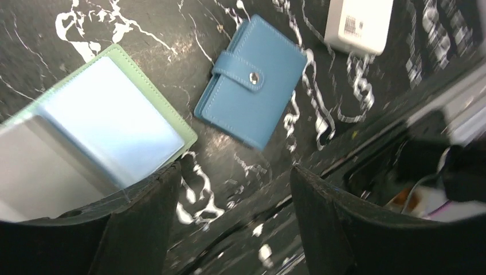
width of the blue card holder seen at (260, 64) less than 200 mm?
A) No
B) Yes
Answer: B
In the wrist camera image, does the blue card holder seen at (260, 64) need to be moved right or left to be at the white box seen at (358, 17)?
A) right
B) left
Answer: A
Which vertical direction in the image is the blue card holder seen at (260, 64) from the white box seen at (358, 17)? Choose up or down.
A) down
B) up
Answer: A
